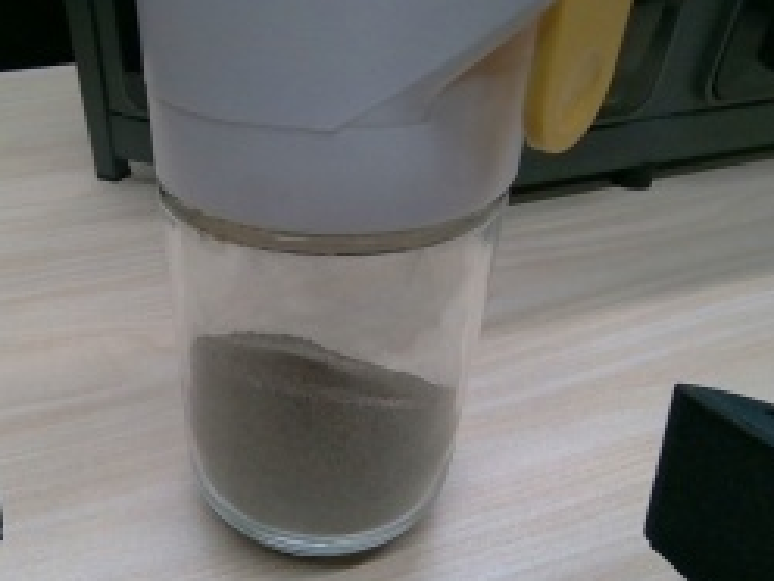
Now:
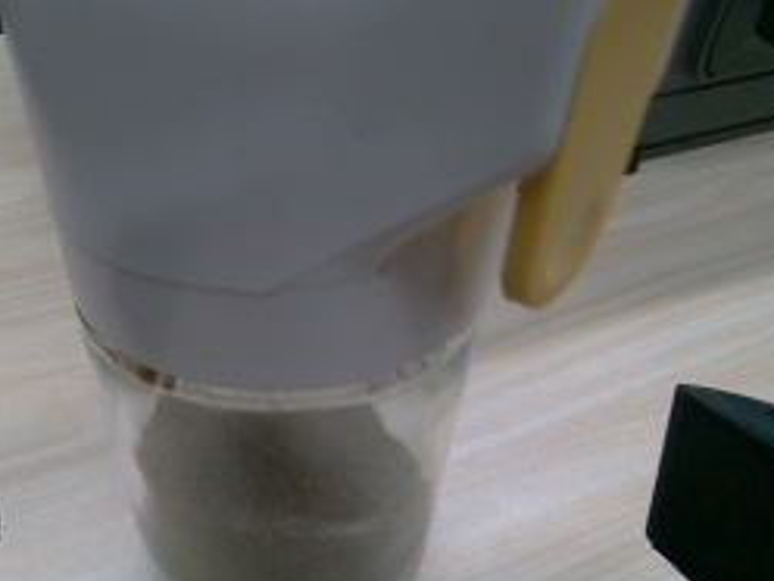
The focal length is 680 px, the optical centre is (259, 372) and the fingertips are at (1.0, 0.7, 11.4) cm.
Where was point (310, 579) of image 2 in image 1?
[349, 453]
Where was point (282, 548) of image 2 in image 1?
[326, 414]
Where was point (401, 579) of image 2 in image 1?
[429, 482]
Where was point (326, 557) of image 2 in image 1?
[364, 429]
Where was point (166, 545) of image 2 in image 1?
[216, 423]
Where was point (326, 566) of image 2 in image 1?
[363, 440]
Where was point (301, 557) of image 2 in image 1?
[342, 427]
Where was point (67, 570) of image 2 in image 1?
[114, 488]
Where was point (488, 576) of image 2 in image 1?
[509, 506]
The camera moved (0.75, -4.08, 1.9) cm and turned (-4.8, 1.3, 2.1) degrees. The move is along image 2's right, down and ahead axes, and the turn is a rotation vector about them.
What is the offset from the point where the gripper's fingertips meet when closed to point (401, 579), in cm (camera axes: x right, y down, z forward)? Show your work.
Same point in image 1: (429, 482)
Lens distortion: small
With the camera's turn undone = (429, 482) rotated by (4.8, -1.3, -2.1) degrees = (414, 418)
Parallax in y = 418 - 579 = -161 px
Pixels from centre = 418 - 372 = 46 px
Depth = (focal length * move down - pixels from centre * move ahead) / parallax = (680 * (-4.08) - 46 * 1.9) / (-161) = (-2774.4 - 87.4) / (-161) = -2861.8 / (-161) = 17.8 cm
Right of the camera = (x - centre x) * depth / focal length = (401 - 259) * 17.8 / 680 = 3.7 cm
Down from the camera = (y - centre y) * depth / focal length = (579 - 372) * 17.8 / 680 = 5.4 cm
Offset = (right, down, depth) - fingertips = (3.7, 5.4, 17.8) - (1.0, 0.7, 11.4) = (2.7, 4.7, 6.4) cm
Between the fingers? no
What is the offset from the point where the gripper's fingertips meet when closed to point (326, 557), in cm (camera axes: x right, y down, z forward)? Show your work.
Same point in image 1: (364, 429)
Lens distortion: small
With the camera's turn undone = (364, 429) rotated by (4.8, -1.3, -2.1) degrees = (349, 368)
Parallax in y = 368 - 557 = -189 px
Pixels from centre = 368 - 372 = -4 px
Depth = (focal length * move down - pixels from centre * move ahead) / parallax = (680 * (-4.08) - (-4) * 1.9) / (-189) = (-2774.4 - (-7.6)) / (-189) = -2766.8 / (-189) = 14.6 cm
Right of the camera = (x - centre x) * depth / focal length = (326 - 259) * 14.6 / 680 = 1.4 cm
Down from the camera = (y - centre y) * depth / focal length = (557 - 372) * 14.6 / 680 = 4.0 cm
Offset = (right, down, depth) - fingertips = (1.4, 4.0, 14.6) - (1.0, 0.7, 11.4) = (0.4, 3.3, 3.2) cm
Between the fingers? no
